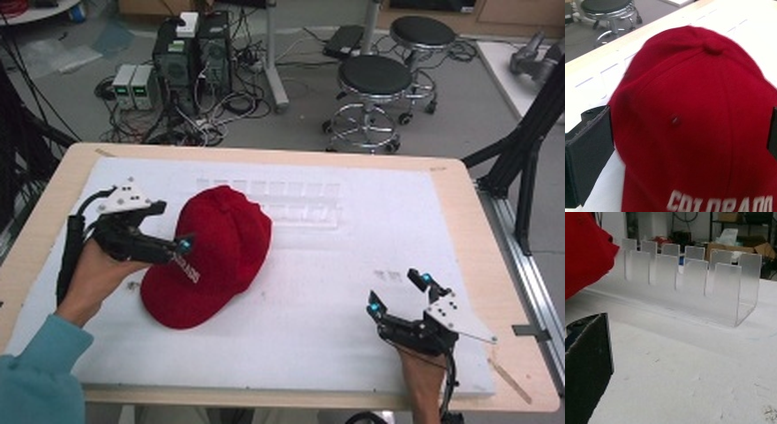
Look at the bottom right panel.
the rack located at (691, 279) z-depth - 11.8 inches.
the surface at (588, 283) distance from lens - 11.7 inches.
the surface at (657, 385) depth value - 8.2 inches.
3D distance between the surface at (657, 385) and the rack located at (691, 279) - 5.3 inches.
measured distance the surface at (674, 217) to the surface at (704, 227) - 17.5 inches.
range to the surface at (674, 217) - 137.3 inches.
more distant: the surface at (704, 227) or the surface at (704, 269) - The surface at (704, 227).
